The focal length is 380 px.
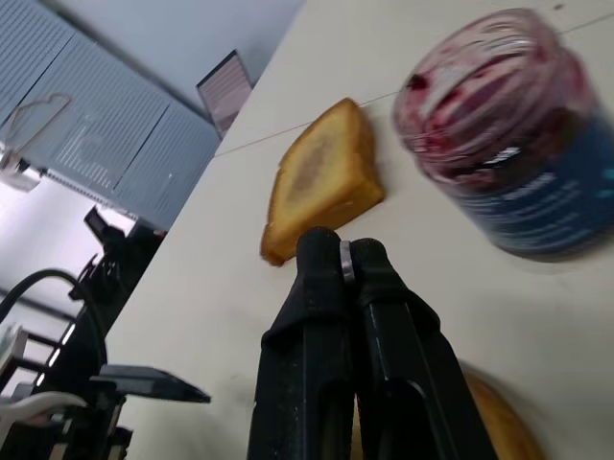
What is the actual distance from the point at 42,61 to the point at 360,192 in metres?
1.422

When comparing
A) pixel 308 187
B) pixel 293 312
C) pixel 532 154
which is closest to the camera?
pixel 293 312

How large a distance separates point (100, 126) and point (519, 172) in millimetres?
1488

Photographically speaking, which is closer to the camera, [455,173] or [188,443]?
[455,173]

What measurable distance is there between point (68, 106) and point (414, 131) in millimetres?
1467

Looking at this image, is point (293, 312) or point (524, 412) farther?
point (524, 412)

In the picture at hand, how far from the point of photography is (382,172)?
0.877ft

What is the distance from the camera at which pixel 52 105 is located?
124.7 cm

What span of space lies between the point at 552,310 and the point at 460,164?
0.068 metres

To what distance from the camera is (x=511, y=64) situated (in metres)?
0.112

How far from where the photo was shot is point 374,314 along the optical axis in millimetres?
68

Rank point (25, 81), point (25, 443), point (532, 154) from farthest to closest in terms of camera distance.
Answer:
1. point (25, 81)
2. point (25, 443)
3. point (532, 154)

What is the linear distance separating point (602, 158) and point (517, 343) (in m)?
0.072

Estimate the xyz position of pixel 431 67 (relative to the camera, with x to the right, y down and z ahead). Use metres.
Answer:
(0.048, -0.060, 0.138)

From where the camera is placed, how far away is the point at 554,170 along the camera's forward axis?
118 mm

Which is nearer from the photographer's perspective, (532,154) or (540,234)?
(532,154)

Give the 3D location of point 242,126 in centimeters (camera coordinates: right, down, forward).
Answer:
(-10.3, -17.7, 65.0)

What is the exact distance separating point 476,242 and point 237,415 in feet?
0.604

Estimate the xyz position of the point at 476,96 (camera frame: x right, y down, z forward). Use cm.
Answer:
(5.5, -4.2, 11.8)

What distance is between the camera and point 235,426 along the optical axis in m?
0.242

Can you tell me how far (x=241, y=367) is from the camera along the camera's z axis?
0.274 meters

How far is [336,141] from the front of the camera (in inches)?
11.90

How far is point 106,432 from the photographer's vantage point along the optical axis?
0.710ft
